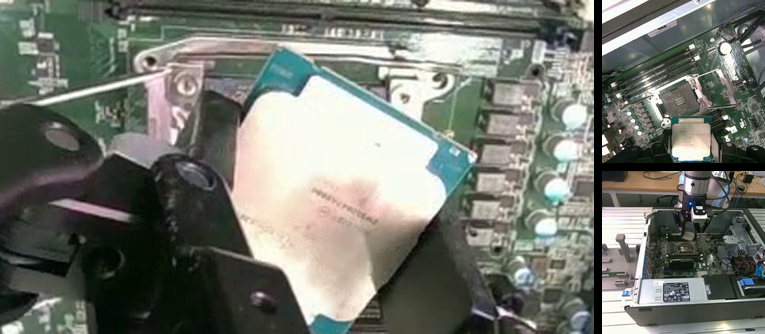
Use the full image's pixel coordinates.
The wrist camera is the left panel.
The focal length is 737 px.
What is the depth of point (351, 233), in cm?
14.7
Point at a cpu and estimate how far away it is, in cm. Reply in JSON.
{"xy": [337, 204], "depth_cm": 14.4}
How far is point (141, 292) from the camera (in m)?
0.107
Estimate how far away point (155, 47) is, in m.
0.234
